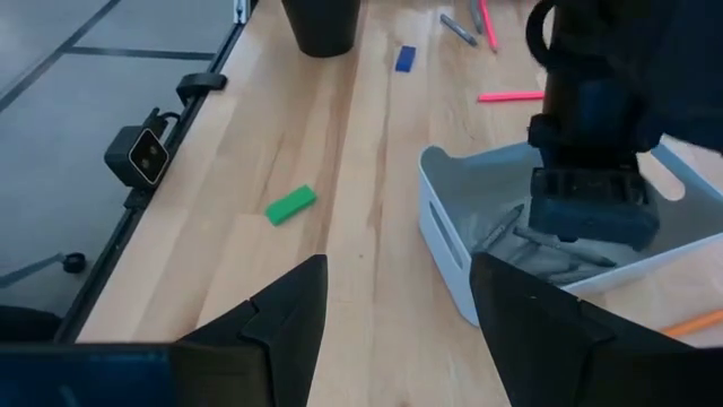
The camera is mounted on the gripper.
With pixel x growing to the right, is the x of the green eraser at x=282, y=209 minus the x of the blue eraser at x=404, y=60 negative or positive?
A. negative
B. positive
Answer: A
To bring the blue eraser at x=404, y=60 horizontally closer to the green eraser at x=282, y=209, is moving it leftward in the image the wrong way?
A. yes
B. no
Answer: B
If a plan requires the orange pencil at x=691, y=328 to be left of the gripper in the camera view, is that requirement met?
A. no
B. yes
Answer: A
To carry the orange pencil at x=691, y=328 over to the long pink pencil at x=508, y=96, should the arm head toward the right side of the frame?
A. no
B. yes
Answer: A
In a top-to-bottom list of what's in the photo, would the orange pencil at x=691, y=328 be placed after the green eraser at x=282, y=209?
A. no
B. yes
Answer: B
